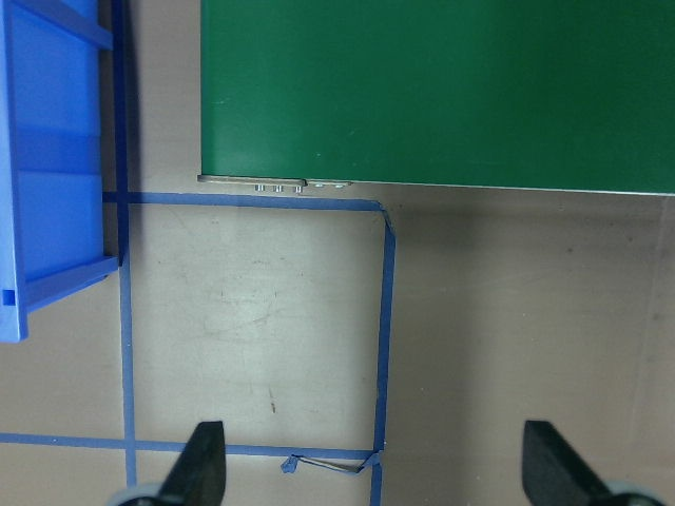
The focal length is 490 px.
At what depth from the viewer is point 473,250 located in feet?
1.44

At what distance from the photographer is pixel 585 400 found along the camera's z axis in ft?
1.51

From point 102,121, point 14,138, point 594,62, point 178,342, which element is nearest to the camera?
point 14,138

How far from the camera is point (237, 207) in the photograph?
0.44m

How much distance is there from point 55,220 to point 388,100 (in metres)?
0.26

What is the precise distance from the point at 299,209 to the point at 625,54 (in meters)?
0.28

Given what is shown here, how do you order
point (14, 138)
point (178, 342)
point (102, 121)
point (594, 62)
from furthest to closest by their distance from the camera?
point (178, 342)
point (102, 121)
point (594, 62)
point (14, 138)

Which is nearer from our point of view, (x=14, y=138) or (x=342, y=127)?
(x=14, y=138)

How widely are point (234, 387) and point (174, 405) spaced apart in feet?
0.20

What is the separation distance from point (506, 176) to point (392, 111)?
0.10 m

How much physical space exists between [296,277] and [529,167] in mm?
216

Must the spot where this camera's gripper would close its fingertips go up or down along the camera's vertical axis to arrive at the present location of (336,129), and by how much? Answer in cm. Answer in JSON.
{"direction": "up", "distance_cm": 14.9}

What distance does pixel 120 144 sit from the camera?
42.8cm

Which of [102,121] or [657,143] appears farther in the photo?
[102,121]

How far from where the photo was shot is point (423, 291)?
1.461 feet

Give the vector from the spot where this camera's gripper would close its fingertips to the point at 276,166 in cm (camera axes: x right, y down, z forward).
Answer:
(-5.9, -12.3, 19.8)

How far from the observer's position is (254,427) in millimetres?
469

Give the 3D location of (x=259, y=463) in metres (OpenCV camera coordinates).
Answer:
(-0.078, 0.202, 0.475)

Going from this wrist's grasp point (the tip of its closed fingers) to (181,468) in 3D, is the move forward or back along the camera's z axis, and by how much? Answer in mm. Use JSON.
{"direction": "back", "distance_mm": 43}

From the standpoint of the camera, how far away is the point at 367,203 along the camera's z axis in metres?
0.43

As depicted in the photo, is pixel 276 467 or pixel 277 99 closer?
pixel 277 99

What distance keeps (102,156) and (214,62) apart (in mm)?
153

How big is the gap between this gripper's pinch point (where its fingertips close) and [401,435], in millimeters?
332

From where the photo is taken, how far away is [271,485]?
0.48m

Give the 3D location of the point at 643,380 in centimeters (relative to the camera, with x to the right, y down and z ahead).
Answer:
(28.4, 11.7, 45.6)

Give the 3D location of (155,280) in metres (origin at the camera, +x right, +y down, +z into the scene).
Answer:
(-0.169, 0.024, 0.448)

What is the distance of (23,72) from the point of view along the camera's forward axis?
315 millimetres
